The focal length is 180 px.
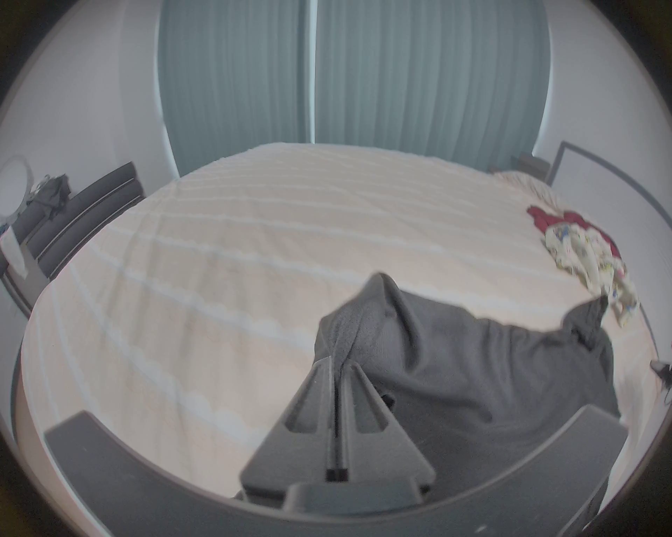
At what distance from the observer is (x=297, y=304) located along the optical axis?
15.9 centimetres

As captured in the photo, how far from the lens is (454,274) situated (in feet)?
0.633

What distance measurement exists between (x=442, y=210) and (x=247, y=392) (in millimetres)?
405

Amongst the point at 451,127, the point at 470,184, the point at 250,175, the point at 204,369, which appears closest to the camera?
the point at 204,369

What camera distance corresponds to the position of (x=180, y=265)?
0.609 feet

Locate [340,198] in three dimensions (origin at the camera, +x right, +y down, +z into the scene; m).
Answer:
(0.010, -0.130, 0.326)

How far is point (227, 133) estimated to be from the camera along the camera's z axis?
1187mm

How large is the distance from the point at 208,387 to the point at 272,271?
0.402ft

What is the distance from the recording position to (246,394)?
10.1cm

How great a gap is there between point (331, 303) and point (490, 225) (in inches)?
14.73

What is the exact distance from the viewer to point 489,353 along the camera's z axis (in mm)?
116

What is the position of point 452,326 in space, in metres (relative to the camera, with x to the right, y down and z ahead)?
(0.102, 0.051, 0.138)

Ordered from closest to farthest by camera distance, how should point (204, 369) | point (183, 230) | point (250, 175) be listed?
1. point (204, 369)
2. point (183, 230)
3. point (250, 175)

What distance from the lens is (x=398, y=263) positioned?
20.2 cm

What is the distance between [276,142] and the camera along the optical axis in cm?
122.6

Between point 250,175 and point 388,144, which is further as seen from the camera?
point 388,144

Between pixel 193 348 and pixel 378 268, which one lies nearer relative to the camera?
pixel 193 348

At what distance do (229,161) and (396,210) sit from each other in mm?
735

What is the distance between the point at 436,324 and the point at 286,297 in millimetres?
136

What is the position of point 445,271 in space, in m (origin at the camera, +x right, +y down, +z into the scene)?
(0.132, 0.003, 0.196)

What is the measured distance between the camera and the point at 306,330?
14.0 centimetres

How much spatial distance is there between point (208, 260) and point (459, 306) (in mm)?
285
